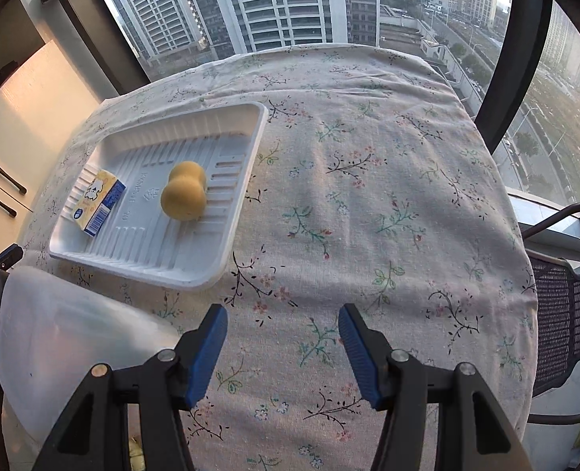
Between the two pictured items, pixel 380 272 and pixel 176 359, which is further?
pixel 380 272

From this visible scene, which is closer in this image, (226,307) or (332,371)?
(332,371)

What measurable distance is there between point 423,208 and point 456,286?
7.1 cm

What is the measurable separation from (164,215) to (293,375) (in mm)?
185

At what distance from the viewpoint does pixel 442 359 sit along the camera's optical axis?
133 millimetres

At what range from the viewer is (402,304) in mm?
155

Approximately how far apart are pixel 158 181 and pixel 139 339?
183 mm

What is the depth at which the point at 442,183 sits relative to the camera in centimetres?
19.0

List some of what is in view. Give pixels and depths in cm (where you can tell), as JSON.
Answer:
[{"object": "yellow tissue pack", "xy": [100, 201], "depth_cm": 21.4}, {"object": "yellow gourd-shaped sponge", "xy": [183, 196], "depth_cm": 18.0}, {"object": "translucent white plastic container", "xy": [71, 340]}, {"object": "dark mesh chair", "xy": [559, 321]}, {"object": "flowered tablecloth", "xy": [381, 209], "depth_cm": 18.9}, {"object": "white ribbed tray", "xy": [234, 211], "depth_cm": 16.9}]

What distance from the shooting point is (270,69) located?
315mm

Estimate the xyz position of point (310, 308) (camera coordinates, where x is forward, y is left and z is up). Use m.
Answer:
(0.164, -0.015, -0.051)

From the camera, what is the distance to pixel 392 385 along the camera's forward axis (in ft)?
0.199

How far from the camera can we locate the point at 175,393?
5.8cm

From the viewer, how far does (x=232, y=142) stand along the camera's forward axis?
0.244 m

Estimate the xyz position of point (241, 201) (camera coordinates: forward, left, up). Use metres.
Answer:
(0.174, 0.035, 0.025)

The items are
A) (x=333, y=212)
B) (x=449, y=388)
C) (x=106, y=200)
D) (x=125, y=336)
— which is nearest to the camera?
(x=449, y=388)

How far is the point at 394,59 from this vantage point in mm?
291

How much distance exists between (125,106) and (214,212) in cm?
40.0
